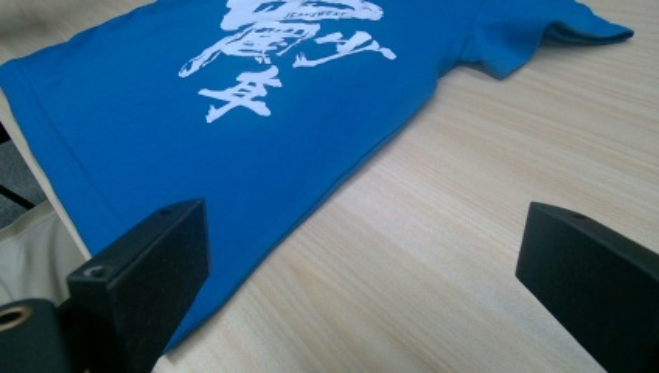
- Estimate how far from the lens the spot at pixel (311, 191) is.
a. 4.2 cm
b. 17.3 cm
c. 8.5 cm
- b.
- What's the range from the camera to the spot at pixel (597, 142)?
a. 8.5 cm
b. 4.1 cm
c. 17.6 cm
- c.
- Which object lies further away from the lens, the spot at pixel (588, 250) or the spot at pixel (224, 126)?
a. the spot at pixel (224, 126)
b. the spot at pixel (588, 250)
- a.
- From this vantage point, how far off is the spot at pixel (477, 285)?
a. 25.3 cm
b. 46.8 cm
c. 13.7 cm
- c.
- Of the two, the spot at pixel (297, 207) and the spot at pixel (193, 146), which is closest to the camera?
a. the spot at pixel (297, 207)
b. the spot at pixel (193, 146)
- a.
- Please determine how far apart the spot at pixel (311, 191) and the spot at pixel (297, 207) are. In cm, please.
- 1.1 cm
- Quick check: how far is the spot at pixel (597, 142) from the spot at pixel (193, 146)?
a. 12.0 cm
b. 22.5 cm
- b.
